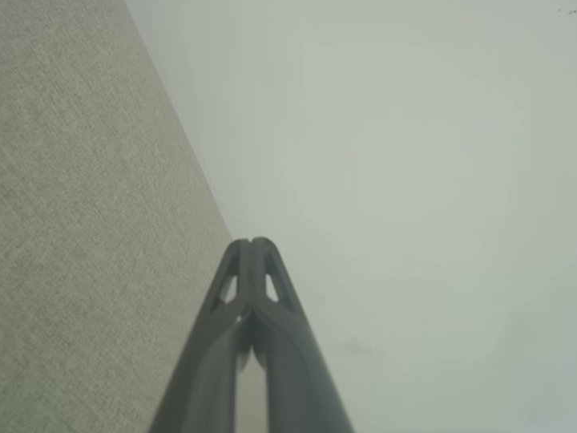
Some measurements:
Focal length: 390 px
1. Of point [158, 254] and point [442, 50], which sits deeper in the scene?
point [442, 50]
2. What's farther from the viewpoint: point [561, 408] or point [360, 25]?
point [561, 408]
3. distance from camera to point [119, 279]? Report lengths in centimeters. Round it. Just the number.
24
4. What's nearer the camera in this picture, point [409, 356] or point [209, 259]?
point [209, 259]
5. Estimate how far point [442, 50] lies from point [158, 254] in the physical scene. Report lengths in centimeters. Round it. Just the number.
48
